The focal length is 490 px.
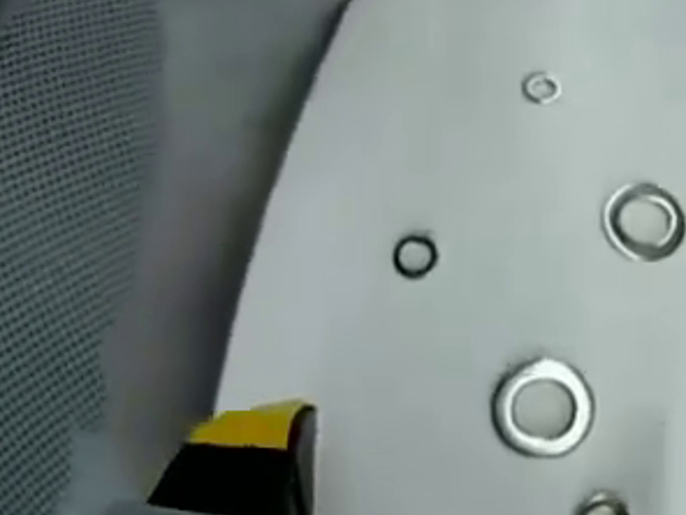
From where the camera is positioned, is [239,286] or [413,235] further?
[239,286]

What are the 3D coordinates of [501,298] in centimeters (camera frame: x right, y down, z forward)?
(5.7, 1.5, 17.2)

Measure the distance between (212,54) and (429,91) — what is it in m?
0.106

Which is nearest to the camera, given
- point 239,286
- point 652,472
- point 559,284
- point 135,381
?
point 652,472

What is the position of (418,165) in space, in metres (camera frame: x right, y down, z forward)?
(0.032, -0.039, 0.205)

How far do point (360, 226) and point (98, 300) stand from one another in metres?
0.113

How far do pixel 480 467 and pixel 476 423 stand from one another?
1.6cm

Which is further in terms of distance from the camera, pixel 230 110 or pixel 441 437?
pixel 230 110

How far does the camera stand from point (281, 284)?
20.1cm

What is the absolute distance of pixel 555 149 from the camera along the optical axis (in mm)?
188

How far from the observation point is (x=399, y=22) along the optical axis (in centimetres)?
24.6

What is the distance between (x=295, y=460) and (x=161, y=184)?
14.4 cm

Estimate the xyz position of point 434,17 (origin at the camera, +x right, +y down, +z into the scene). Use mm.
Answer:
(44, -130, 241)

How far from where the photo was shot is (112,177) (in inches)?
7.15

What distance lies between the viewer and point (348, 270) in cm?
19.5

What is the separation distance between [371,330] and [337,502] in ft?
0.215

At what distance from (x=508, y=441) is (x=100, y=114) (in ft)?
0.627

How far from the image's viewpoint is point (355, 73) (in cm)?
23.8

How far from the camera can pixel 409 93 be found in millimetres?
222

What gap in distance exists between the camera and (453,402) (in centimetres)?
16.3

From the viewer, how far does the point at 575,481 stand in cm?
13.9

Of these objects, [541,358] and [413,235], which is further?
[413,235]

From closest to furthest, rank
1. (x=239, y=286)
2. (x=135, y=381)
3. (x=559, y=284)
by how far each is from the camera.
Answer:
(x=559, y=284) → (x=135, y=381) → (x=239, y=286)
